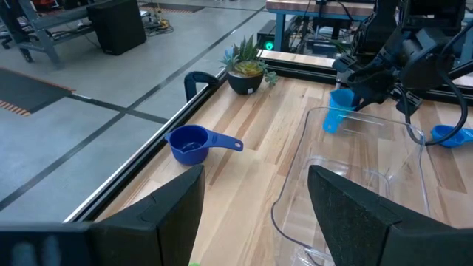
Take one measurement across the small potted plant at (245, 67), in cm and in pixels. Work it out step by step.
Physical size ~ 12.5 cm
Endpoints: (232, 46), (258, 87)
Apparent size = sqrt((258 - 232)**2 + (87 - 46)**2) = 49 px
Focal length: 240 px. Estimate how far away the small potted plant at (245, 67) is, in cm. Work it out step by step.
Distance from the camera = focal length * physical size / apparent size = 240 * 12.5 / 49 = 61.2 cm
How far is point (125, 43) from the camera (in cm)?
331.2
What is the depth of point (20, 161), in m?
1.733
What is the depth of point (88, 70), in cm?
292.4
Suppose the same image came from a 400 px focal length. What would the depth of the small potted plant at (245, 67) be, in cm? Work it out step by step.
Distance from the camera = focal length * physical size / apparent size = 400 * 12.5 / 49 = 102.0 cm
